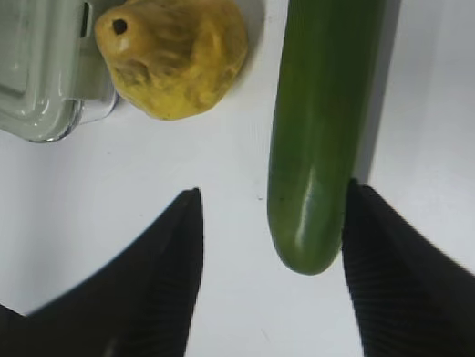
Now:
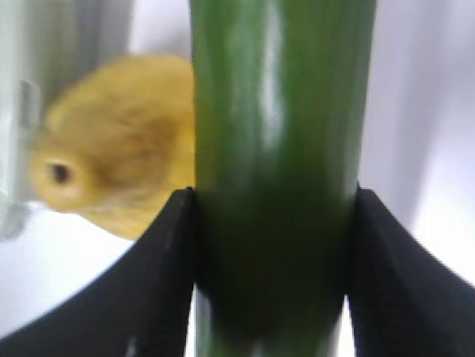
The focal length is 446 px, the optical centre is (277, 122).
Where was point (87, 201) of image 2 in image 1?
[135, 50]
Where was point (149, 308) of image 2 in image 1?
on the gripper
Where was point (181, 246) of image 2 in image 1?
on the gripper
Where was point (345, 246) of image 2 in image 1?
on the gripper
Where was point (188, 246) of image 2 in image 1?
on the gripper
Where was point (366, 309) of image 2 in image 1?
on the gripper
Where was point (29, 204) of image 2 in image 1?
[83, 103]
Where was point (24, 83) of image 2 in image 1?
out of view
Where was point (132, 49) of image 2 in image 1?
out of view
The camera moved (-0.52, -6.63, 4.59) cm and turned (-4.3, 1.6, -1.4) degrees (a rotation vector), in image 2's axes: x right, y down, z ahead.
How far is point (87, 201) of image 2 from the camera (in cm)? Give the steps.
Match in image 1: (135, 50)
Lens distortion: small
With the camera's turn undone = (135, 50) rotated by (4.3, -1.6, 1.4) degrees = (121, 11)
Shift in y = 11 - 201 = -190 px
Pixels from centre = 11 - 122 = -111 px
Depth = (focal length * move down - pixels from centre * move ahead) / shift = (446 * (-6.63) - (-111) * 4.59) / (-190) = (-2956.98 - (-509.49)) / (-190) = -2447.49 / (-190) = 12.9 cm
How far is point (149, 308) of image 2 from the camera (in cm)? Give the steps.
Match in image 1: it moves with the camera, so can't triangulate
Depth: about 6.8 cm
